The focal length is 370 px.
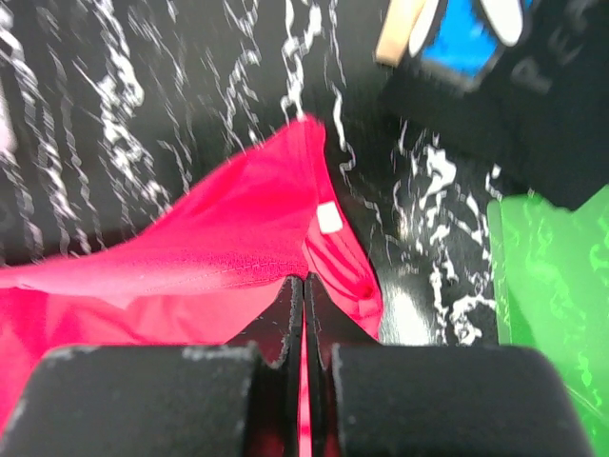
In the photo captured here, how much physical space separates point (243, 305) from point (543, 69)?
31.9 cm

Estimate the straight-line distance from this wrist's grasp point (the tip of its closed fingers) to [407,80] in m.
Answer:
0.228

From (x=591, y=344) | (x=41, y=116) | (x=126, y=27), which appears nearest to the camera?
(x=591, y=344)

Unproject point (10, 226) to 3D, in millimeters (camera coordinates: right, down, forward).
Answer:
(-387, -8, 479)

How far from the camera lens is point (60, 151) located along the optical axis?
0.449m

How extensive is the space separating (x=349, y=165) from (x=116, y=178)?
275 millimetres

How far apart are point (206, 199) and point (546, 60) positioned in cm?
33.0

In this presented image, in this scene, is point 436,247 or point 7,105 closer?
point 436,247

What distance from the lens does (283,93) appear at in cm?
38.5

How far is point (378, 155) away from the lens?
37.4cm

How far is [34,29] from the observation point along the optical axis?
43.5cm

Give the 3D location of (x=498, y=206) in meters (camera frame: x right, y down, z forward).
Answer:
(0.183, -0.026, 0.358)

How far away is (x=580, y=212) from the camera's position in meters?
0.343

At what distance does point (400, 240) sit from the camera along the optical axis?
0.381 m

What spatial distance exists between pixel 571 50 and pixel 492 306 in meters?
0.230

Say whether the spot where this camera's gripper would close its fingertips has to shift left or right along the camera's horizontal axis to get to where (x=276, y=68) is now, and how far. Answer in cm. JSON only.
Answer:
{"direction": "left", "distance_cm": 3.1}

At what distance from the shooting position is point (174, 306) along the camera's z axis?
1.276 feet

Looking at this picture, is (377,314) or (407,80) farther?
(377,314)

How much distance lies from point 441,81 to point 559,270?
216mm

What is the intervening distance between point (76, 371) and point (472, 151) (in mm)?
332

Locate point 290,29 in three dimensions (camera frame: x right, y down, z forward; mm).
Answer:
(-18, -205, 376)

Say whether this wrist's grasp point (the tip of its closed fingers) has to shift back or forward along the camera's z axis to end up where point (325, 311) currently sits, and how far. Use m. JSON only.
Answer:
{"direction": "back", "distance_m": 0.046}

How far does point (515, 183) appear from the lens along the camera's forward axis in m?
0.352

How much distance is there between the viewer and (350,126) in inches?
14.80

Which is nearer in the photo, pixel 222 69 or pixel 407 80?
pixel 407 80

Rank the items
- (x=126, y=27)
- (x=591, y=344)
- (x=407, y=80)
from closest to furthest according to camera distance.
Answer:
1. (x=407, y=80)
2. (x=591, y=344)
3. (x=126, y=27)

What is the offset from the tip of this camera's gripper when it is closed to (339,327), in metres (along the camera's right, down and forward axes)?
(0.009, 0.004, -0.059)
